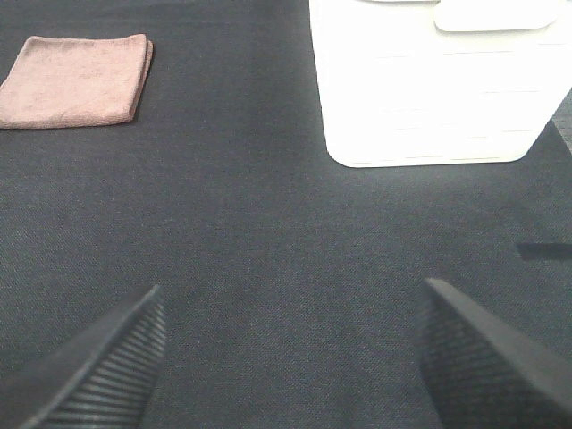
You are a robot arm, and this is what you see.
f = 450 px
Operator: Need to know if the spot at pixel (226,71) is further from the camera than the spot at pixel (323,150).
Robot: yes
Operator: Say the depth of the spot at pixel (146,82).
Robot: Approximately 22.3 inches.
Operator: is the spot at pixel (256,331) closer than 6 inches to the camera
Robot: no
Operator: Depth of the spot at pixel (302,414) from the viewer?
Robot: Roughly 12.8 inches.
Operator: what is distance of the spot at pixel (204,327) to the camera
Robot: It's 14.4 inches away.
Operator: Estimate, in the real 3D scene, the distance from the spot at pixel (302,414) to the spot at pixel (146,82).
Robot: Somewhere around 16.9 inches.
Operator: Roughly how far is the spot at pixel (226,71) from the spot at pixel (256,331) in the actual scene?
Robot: The distance is about 13.9 inches.
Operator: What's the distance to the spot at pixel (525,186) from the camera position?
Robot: 18.2 inches.
